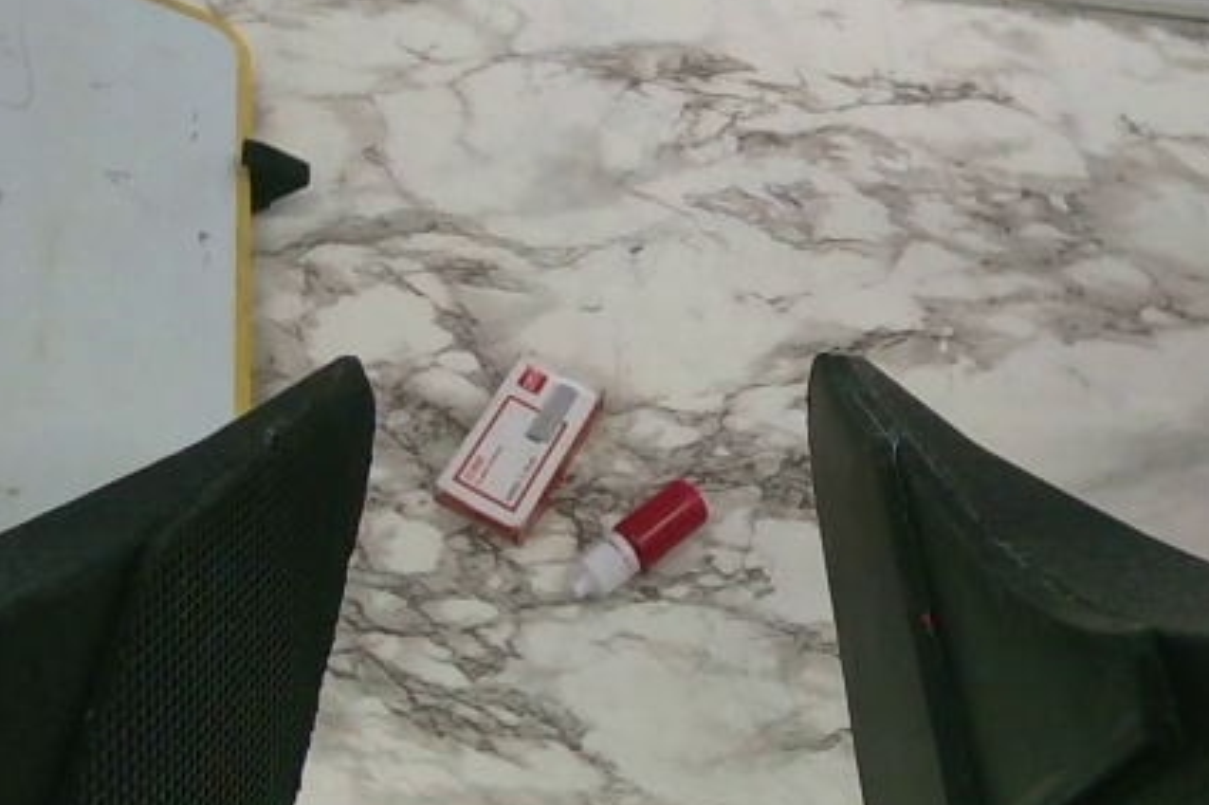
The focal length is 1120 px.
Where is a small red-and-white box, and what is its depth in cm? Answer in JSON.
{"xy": [516, 445], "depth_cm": 42.7}
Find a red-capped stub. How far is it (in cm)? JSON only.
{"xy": [650, 536], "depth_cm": 40.9}
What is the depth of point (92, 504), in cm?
9.4
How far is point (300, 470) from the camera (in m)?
0.115
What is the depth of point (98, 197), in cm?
41.7
